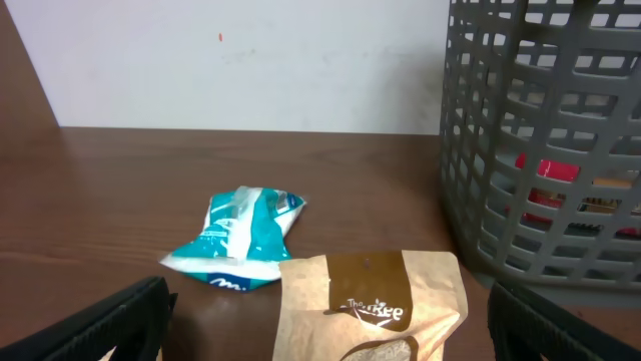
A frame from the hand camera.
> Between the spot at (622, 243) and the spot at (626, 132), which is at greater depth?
the spot at (622, 243)
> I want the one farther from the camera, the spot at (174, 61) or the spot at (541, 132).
the spot at (174, 61)
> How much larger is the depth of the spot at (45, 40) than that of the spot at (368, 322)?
approximately 327 mm
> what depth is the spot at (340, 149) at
approximately 561 mm
